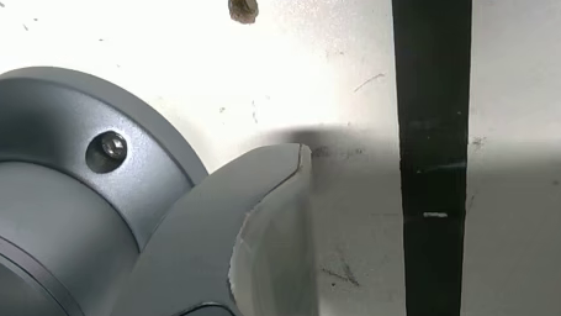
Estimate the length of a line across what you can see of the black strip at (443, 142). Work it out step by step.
Actual size ≈ 1.9 cm
Edge pixels: (400, 141), (467, 143)
Size in pixels = √((467 − 400)² + (143 − 141)²) = 67 px
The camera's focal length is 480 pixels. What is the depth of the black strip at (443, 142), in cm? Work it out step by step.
Distance = focal length × actual size / size in pixels = 480 × 1.9 / 67 = 13.6 cm
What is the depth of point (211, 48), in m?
0.141
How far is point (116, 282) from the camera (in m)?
0.151
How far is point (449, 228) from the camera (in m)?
0.160
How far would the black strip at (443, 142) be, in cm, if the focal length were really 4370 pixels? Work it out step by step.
Distance = focal length × actual size / size in pixels = 4370 × 1.9 / 67 = 123.9 cm
